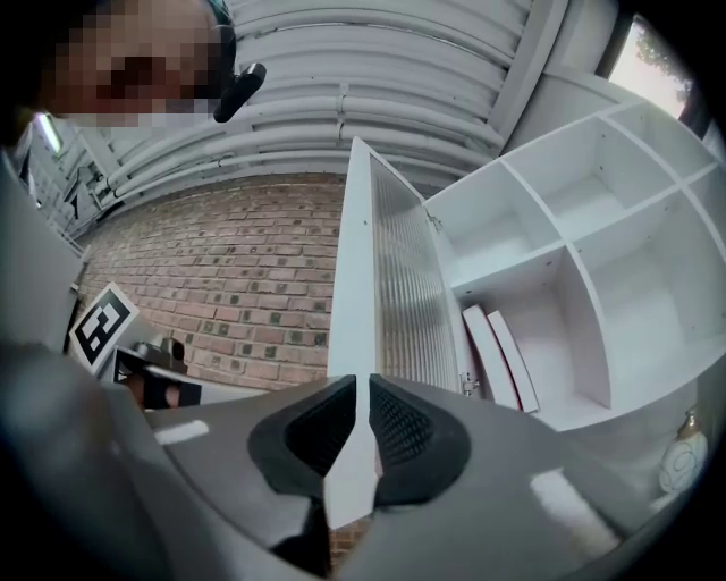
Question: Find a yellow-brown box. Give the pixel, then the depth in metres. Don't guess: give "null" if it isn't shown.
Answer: null

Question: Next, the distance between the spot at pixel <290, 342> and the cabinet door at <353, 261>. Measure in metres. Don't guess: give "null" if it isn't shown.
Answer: Roughly 0.46 metres.

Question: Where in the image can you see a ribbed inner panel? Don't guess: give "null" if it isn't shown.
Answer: <408, 283>

